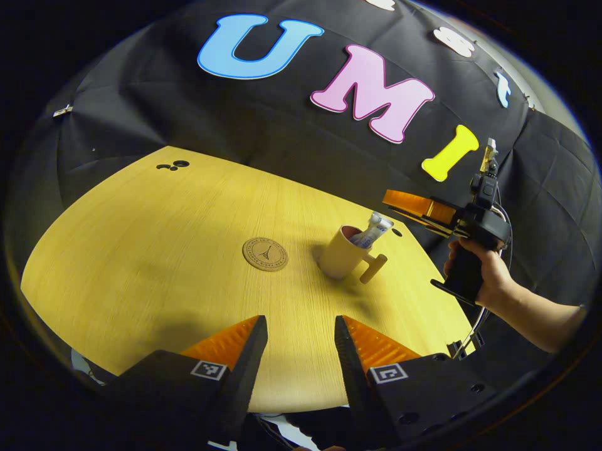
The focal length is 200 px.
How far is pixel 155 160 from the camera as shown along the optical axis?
472 millimetres

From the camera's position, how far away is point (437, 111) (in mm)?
474

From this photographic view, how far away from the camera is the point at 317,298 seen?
0.334 metres

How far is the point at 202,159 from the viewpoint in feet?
1.939

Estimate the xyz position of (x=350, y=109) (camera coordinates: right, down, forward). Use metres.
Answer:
(0.147, -0.403, 0.506)

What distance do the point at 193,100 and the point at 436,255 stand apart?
1.329 metres

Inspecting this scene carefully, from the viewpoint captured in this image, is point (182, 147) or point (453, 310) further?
point (182, 147)

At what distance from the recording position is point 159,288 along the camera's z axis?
8.64 inches

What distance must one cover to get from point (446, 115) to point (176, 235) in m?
0.902

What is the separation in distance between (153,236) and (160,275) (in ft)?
0.301

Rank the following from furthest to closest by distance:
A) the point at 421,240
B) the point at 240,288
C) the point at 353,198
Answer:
1. the point at 421,240
2. the point at 353,198
3. the point at 240,288

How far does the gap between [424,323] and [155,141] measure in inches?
40.81

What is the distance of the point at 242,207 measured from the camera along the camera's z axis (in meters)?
0.470

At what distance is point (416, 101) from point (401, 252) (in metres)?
0.602

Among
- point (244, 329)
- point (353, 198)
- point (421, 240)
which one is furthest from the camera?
point (421, 240)

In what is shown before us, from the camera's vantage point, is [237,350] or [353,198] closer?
[237,350]

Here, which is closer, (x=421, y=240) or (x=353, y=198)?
(x=353, y=198)

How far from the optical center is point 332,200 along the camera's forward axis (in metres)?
0.730

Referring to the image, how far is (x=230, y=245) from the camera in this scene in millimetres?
356

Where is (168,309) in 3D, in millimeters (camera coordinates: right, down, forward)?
(-177, 125, 203)

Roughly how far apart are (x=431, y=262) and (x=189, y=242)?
2.707 ft

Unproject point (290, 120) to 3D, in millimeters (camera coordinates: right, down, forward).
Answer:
(-36, -366, 539)

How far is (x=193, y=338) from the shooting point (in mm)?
187
